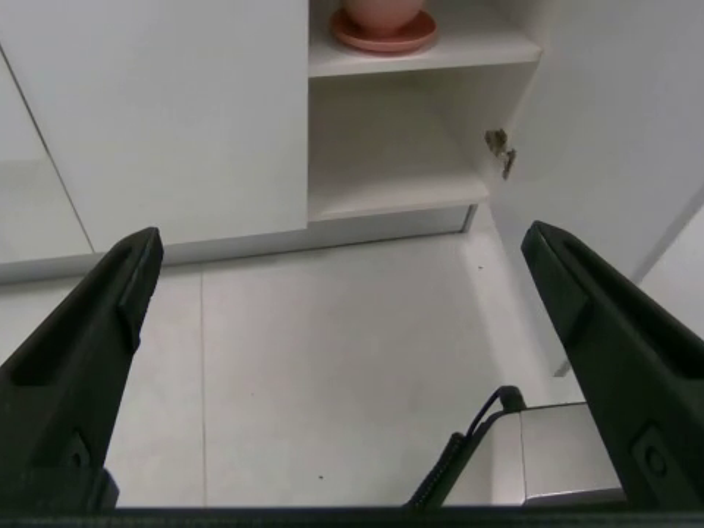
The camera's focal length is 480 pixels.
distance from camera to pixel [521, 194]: 0.901 m
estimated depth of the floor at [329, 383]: 0.801 m
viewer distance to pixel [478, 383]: 0.828 m
